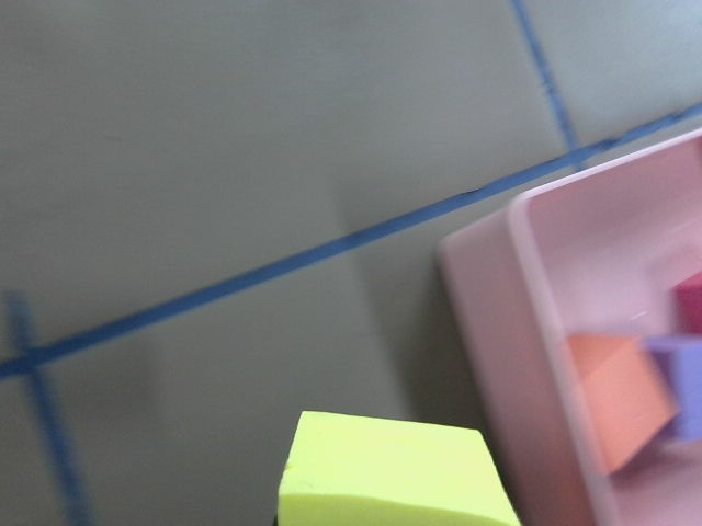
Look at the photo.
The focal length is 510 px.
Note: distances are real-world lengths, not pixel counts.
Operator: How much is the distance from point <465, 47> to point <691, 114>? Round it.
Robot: Approx. 0.22 meters.
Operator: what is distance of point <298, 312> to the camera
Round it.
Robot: Approx. 0.32 meters.
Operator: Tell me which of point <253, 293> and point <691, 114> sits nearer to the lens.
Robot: Point <253, 293>.
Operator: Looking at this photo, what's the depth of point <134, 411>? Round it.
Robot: Approx. 0.29 meters.
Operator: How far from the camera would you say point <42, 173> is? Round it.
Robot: Approx. 0.29 meters.
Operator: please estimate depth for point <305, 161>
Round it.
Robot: Approx. 0.34 meters.
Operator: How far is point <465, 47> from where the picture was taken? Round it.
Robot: Approx. 0.38 meters.
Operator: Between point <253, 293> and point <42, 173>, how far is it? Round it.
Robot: Approx. 0.14 meters.
